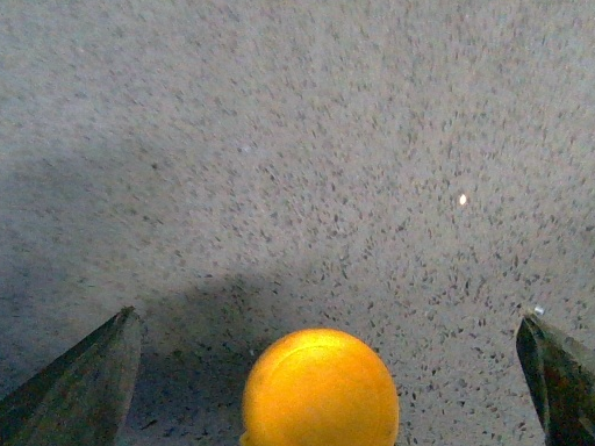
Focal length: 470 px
Find out if the spot at (x=511, y=301) is farther than 40 centimetres from the camera
(a) No
(b) Yes
(a)
Of the spot at (x=214, y=322) and the spot at (x=373, y=152), which one is farther from the camera?
(a) the spot at (x=214, y=322)
(b) the spot at (x=373, y=152)
(b)
Verify: the spot at (x=207, y=407) has smaller depth from the camera than the spot at (x=4, y=49).
(a) Yes
(b) No
(a)
Pick the farther one: the spot at (x=361, y=308) or the spot at (x=561, y=26).
(a) the spot at (x=361, y=308)
(b) the spot at (x=561, y=26)
(b)
